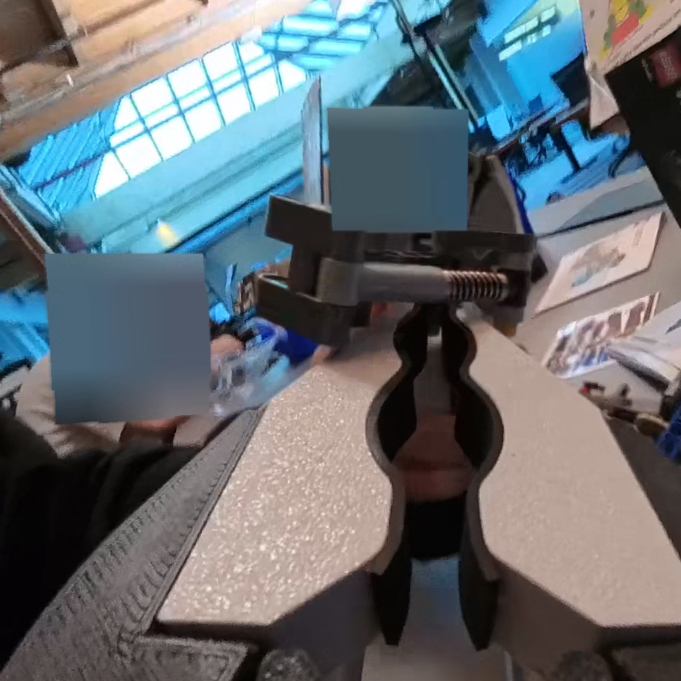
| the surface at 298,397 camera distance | 0.100 m |
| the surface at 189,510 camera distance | 0.081 m |
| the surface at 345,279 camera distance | 0.109 m |
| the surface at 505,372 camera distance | 0.100 m |
